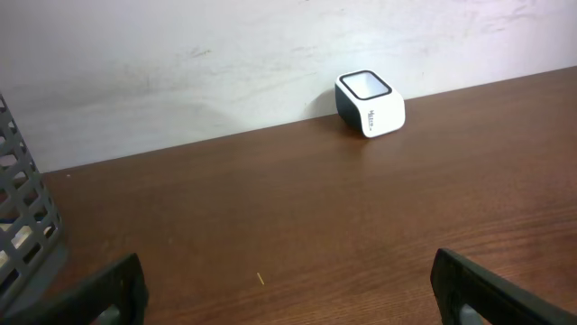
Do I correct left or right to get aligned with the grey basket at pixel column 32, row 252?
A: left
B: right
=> A: left
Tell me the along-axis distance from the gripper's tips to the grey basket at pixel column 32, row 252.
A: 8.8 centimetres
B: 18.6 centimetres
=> B: 18.6 centimetres
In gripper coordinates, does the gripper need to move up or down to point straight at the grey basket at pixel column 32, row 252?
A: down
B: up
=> A: down
